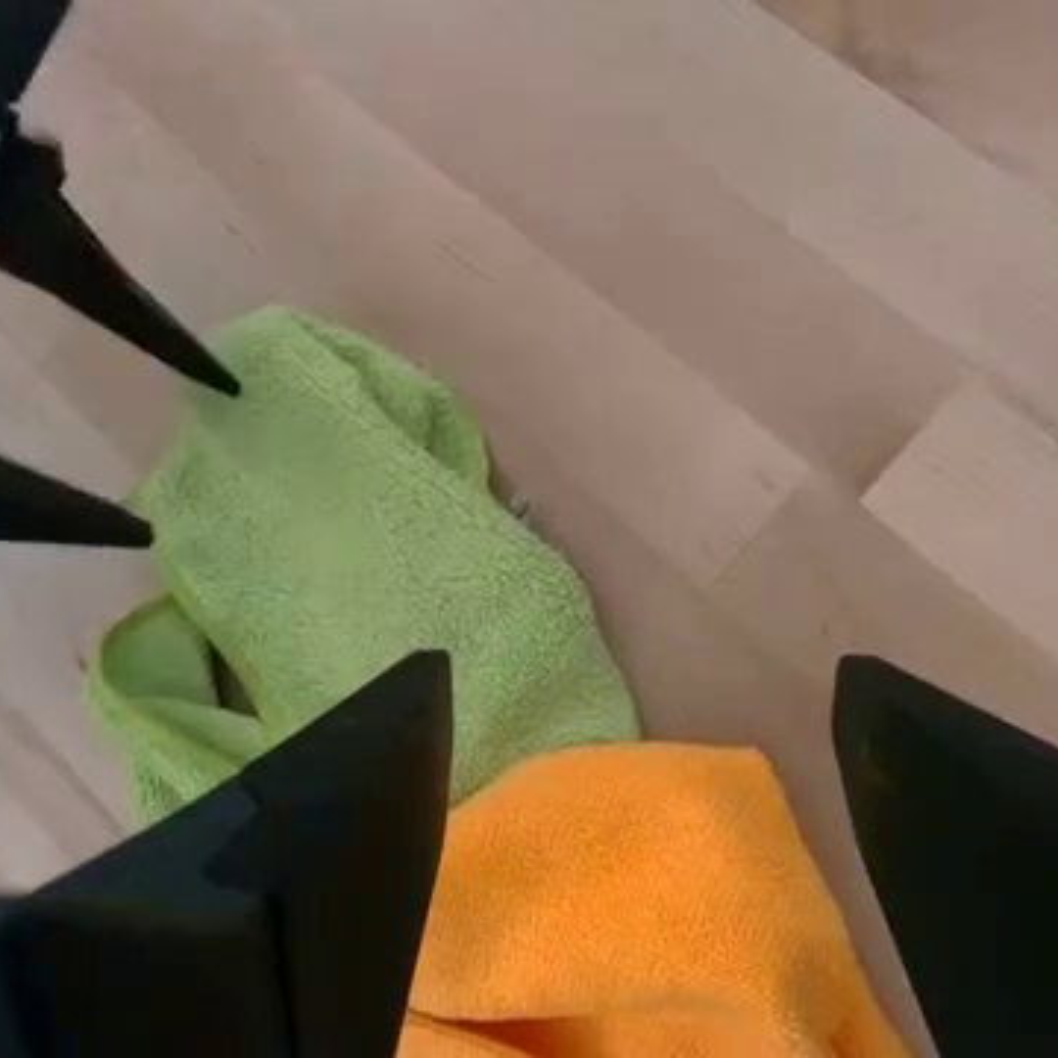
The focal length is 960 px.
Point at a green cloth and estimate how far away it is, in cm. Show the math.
Pixel: (348, 556)
Endpoints: (90, 676), (498, 502)
Span in pixels = √((498 - 90)² + (676 - 502)²) = 444 px
True span ≈ 13.5 cm
Depth = focal length × true span / span in pixels = 960 × 13.5 / 444 = 29.2 cm
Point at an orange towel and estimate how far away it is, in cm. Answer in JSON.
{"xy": [636, 936], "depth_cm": 23.3}
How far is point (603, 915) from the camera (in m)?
0.238
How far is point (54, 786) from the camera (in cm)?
33.2
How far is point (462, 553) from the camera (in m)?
0.269
